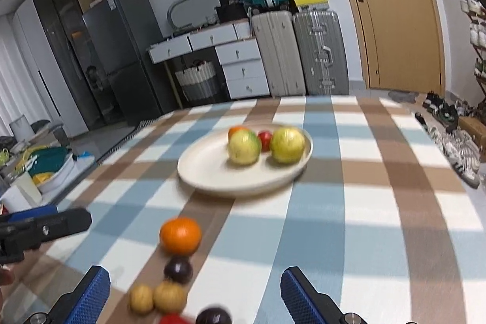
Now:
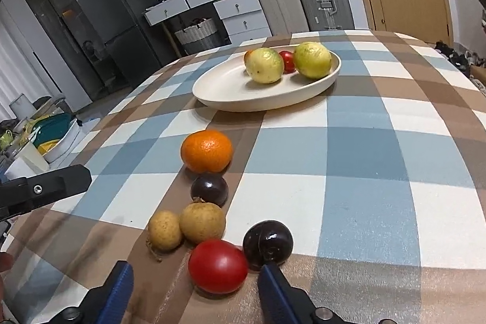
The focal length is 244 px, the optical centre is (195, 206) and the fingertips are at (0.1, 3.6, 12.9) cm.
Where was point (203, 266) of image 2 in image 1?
out of view
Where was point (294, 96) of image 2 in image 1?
[262, 186]
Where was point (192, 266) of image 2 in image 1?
out of view
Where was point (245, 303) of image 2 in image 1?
out of view
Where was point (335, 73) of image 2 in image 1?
[306, 159]
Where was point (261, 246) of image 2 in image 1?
out of view
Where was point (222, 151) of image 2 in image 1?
[192, 238]
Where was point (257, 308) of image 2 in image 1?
out of view
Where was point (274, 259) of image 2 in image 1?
out of view
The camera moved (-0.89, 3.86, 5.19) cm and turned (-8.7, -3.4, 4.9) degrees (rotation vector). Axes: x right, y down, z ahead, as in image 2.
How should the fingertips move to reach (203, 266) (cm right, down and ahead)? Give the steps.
Match in image 1: out of view, so can't triangulate
Depth ≈ 11.9 cm
Right of the camera = (x − centre x) × depth / focal length = (203 − 195) × 11.9 / 244 = 0.4 cm
Down from the camera = (y − centre y) × depth / focal length = (266 − 206) × 11.9 / 244 = 2.9 cm
Offset = (right, down, depth) − fingertips = (0.4, 2.9, 11.9) − (0.1, 3.6, 12.9) = (0.3, -0.7, -1.0) cm
Would closing now pinch that exact spot? yes
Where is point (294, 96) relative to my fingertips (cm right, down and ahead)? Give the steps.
Match in image 1: (262, 186)
Lens distortion: too large to triangulate
Depth ≈ 20.0 cm
Right of the camera ≈ 9.4 cm
Down from the camera ≈ -10.4 cm
Offset = (right, down, depth) − fingertips = (9.4, -10.4, 20.0) − (0.1, 3.6, 12.9) = (9.3, -14.0, 7.1) cm
Would closing now pinch that exact spot? no
